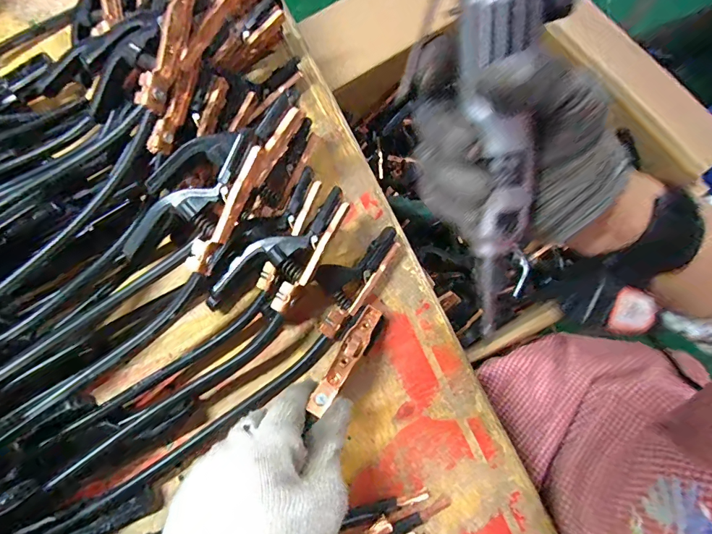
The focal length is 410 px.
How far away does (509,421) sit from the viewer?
0.384 meters

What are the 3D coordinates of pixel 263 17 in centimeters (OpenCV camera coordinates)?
(-8.1, -21.8, 35.5)

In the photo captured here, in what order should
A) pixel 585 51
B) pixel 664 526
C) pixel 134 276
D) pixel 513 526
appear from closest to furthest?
pixel 664 526
pixel 513 526
pixel 134 276
pixel 585 51

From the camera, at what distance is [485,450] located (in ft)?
0.998

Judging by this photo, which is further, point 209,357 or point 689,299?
point 209,357

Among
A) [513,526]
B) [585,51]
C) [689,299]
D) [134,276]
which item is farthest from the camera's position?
[585,51]

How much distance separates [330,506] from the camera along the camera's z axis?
217mm

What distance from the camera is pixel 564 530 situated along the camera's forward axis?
0.320 meters

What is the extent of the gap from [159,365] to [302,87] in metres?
0.276

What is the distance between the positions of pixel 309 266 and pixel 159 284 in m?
0.141

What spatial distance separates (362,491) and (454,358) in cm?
12.0

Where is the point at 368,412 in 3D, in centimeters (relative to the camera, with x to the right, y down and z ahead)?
(1.0, 11.2, 31.2)

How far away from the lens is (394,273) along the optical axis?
33.9 cm

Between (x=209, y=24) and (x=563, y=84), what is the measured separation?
0.255m

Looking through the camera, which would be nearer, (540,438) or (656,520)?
(656,520)

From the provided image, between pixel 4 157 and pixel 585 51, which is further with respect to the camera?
pixel 585 51

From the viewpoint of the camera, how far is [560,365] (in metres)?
0.406

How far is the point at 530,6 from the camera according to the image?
0.564 ft

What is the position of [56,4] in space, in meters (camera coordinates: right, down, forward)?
(-0.302, -0.264, 0.412)

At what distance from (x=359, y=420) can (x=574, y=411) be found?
0.222 metres

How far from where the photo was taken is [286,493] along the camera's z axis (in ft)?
0.669

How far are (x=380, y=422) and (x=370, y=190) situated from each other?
7.55 inches

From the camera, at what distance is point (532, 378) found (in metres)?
0.404
